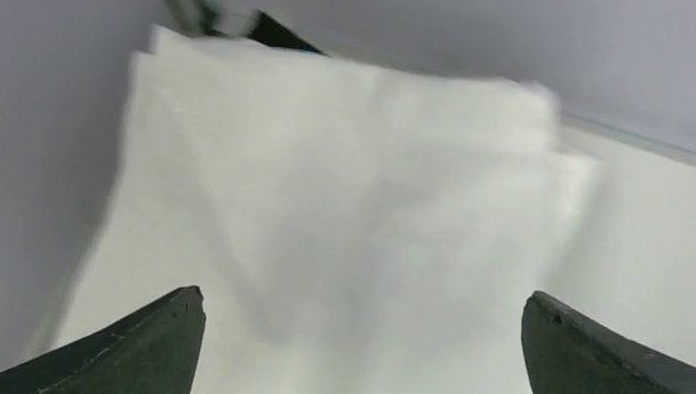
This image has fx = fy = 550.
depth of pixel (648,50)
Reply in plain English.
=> The depth is 14.0 inches.
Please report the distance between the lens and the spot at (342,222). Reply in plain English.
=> Depth: 12.5 inches.
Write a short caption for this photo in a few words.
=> Blurry white material between gripper fingers
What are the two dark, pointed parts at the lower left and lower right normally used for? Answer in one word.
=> Gripping
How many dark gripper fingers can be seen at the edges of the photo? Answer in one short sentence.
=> Two dark gripper fingers can be seen.
